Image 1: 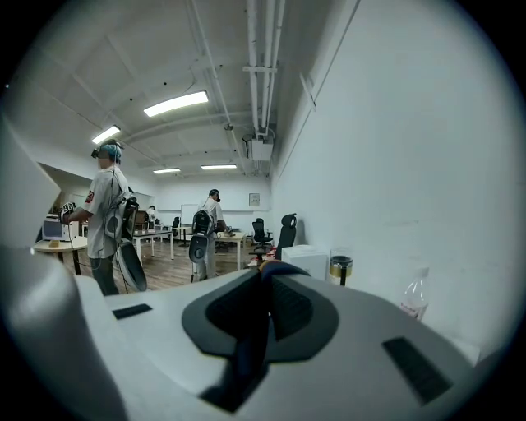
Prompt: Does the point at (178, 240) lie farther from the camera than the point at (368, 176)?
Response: Yes.

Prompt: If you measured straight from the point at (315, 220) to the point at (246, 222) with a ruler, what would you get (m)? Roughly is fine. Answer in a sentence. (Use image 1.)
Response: The actual distance between the point at (315, 220) and the point at (246, 222) is close to 4.1 m.

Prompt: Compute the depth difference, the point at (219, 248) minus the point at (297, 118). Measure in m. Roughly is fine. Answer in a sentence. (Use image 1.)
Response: The depth of the point at (219, 248) minus the depth of the point at (297, 118) comes out to 2.9 m.

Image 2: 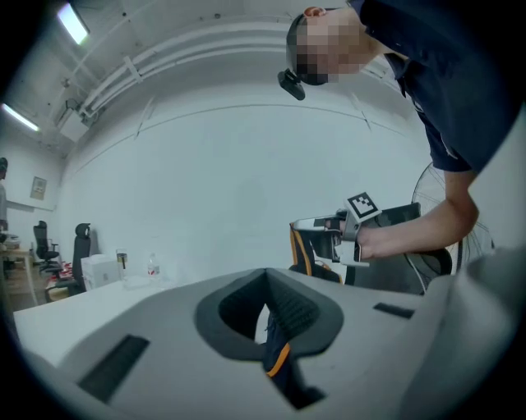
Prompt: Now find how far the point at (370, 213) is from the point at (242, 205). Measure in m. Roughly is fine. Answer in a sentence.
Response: The direct distance between the point at (242, 205) and the point at (370, 213) works out to 0.7 m.

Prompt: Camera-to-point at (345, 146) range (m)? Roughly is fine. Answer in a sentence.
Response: The distance between the lens and the point at (345, 146) is 0.9 m.

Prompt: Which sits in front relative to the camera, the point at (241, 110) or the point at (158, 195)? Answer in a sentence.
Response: Between the point at (241, 110) and the point at (158, 195), the lens is nearest to the point at (158, 195).

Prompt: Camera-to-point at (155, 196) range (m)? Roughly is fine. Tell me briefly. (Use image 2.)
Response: The depth of the point at (155, 196) is 0.8 m.

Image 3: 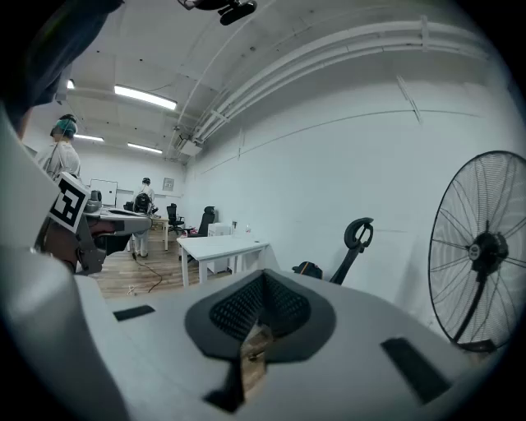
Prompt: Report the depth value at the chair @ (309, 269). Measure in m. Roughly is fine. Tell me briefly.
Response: The scene depth at the chair @ (309, 269) is 0.9 m.

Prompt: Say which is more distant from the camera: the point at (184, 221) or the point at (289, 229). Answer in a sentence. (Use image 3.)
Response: Ranking the point at (184, 221) and the point at (289, 229) by depth, the farther comes out as the point at (184, 221).

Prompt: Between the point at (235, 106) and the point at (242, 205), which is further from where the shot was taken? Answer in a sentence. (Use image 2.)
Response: Comparing how far the point at (242, 205) and the point at (235, 106) are from the camera, the farther is the point at (235, 106).

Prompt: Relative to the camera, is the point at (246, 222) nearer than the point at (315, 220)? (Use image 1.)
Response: No.

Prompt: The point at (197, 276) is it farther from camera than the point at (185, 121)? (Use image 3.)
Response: No.

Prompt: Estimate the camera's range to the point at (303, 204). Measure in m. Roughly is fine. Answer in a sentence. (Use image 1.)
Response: As far as I can tell, the point at (303, 204) is 1.4 m from the camera.

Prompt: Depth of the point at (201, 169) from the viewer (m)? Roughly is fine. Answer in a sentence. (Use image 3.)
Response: Measured from the camera, the point at (201, 169) is 3.6 m away.

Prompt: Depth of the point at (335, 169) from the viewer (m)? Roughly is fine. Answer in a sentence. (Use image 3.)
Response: The point at (335, 169) has a depth from the camera of 1.0 m.

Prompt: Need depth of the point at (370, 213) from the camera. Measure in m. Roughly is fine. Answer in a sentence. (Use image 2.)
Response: The camera's distance to the point at (370, 213) comes out to 0.2 m.

